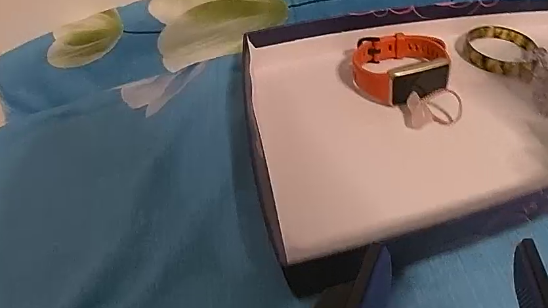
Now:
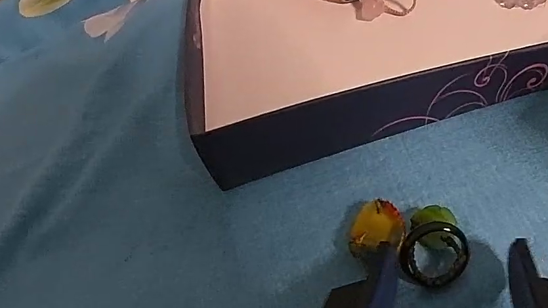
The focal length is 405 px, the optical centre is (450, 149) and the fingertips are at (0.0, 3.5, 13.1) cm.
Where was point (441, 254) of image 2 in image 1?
out of view
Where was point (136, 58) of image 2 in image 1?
[186, 147]
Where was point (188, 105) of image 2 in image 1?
[268, 227]
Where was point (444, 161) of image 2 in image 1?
[496, 276]
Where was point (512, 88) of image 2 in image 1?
out of view
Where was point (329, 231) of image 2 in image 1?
out of view
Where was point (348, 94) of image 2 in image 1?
[416, 231]
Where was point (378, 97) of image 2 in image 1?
[445, 230]
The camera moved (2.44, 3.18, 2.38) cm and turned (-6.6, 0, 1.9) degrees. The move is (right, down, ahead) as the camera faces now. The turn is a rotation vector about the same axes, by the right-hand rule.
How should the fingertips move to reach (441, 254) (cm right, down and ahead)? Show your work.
Match in image 1: out of view, so can't triangulate
Depth ≈ 13.1 cm
Right of the camera = (x - centre x) × depth / focal length = (441 - 450) × 13.1 / 405 = -0.3 cm
Down from the camera = (y - centre y) × depth / focal length = (254 - 149) × 13.1 / 405 = 3.4 cm
From the fingertips = (right, down, depth) - fingertips = (-0.3, 3.4, 13.1) - (0.0, 3.5, 13.1) = (-0.3, -0.1, 0.0) cm
Would the fingertips close on that exact spot? yes
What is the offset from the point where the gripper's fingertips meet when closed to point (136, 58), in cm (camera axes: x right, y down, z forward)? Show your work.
Match in image 1: (186, 147)
Lens distortion: too large to triangulate
Depth ≈ 17.6 cm
Right of the camera ≈ -18.1 cm
Down from the camera ≈ -5.2 cm
From the fingertips = (right, down, depth) - fingertips = (-18.1, -5.2, 17.6) - (0.0, 3.5, 13.1) = (-18.1, -8.7, 4.5) cm
Would the fingertips close on that exact spot? no
